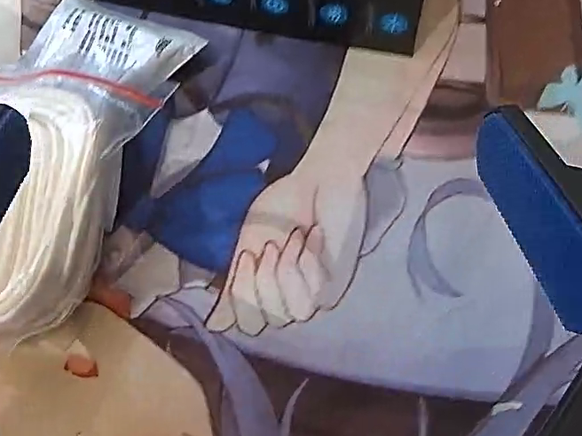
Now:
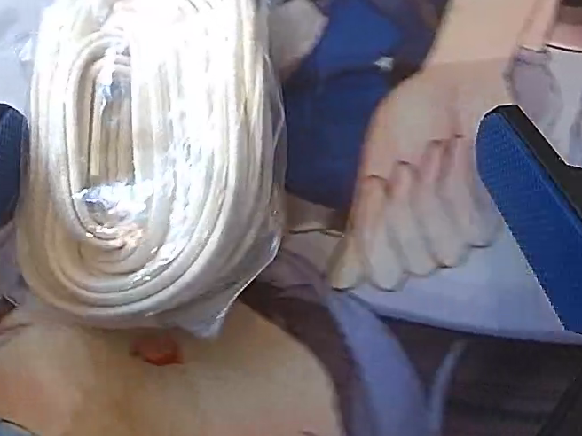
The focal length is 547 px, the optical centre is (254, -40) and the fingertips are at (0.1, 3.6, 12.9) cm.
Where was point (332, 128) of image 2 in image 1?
[219, 212]
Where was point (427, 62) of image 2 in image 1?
[298, 166]
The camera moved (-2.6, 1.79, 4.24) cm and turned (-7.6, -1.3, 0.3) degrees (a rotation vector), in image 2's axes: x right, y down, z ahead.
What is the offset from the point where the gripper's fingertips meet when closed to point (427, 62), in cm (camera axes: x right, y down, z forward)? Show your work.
In image 1: (298, 166)
Lens distortion: small
With the camera's turn undone = (298, 166) rotated by (7.6, 1.3, -0.3) degrees = (309, 87)
Shift in x = 309 - 427 = -118 px
Pixels from centre = 309 - 254 = 55 px
Depth = (focal length × move right - pixels from centre × move ahead) / shift = (547 × (-2.6) - 55 × 4.24) / (-118) = (-1422.2 - 233.2) / (-118) = -1655.4 / (-118) = 14.0 cm
Right of the camera ≈ 4.6 cm
Down from the camera ≈ 2.7 cm
Offset = (right, down, depth) - fingertips = (4.6, 2.7, 14.0) - (0.1, 3.6, 12.9) = (4.5, -0.9, 1.1) cm
Between the fingers? maybe
